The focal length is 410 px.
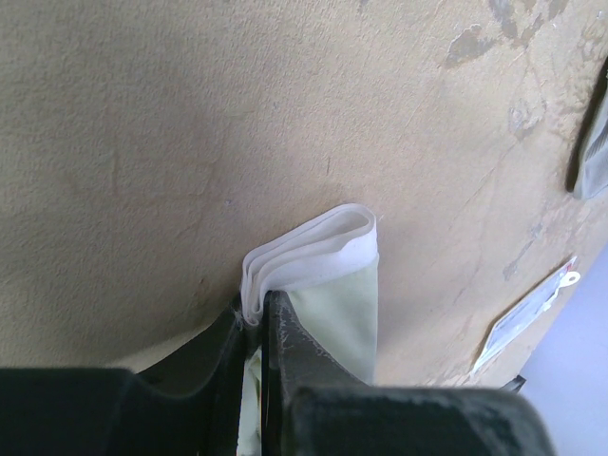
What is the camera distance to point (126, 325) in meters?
0.12

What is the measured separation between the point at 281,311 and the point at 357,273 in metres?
0.06

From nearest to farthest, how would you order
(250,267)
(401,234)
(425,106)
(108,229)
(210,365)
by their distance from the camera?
(210,365), (108,229), (250,267), (425,106), (401,234)

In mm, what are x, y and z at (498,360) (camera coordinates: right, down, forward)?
(243, 166, 518)

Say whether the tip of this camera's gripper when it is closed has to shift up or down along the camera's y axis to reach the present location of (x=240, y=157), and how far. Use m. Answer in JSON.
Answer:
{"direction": "up", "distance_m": 0.047}

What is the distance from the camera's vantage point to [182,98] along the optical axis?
0.10 meters

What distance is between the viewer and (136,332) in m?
0.12

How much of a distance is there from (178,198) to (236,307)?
4.1cm

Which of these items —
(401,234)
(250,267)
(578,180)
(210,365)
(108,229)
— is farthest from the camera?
(578,180)

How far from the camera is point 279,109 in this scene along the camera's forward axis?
0.393 feet

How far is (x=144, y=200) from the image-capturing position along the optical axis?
10.5 cm

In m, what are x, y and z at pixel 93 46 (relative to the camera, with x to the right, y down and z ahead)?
(-0.043, -0.037, 0.082)

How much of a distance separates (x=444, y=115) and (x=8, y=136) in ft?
0.51

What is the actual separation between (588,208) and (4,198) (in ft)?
1.62

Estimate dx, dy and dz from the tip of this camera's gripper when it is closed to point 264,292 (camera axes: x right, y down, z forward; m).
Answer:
(0.000, -0.003, 0.001)

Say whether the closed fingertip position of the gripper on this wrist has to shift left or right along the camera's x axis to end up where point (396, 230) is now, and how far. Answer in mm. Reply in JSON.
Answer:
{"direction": "right", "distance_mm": 59}

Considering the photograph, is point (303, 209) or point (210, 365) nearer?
point (210, 365)

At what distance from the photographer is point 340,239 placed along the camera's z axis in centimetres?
16.4

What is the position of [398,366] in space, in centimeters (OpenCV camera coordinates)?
(6.7, 9.9, 29.5)

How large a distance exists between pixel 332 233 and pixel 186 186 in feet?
0.22

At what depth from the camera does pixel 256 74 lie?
0.11 metres

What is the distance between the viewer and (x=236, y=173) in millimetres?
120

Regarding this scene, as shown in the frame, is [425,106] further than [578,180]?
No

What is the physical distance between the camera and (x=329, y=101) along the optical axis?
0.428 feet

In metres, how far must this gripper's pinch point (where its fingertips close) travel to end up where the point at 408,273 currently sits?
0.11

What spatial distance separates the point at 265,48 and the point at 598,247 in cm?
62.4
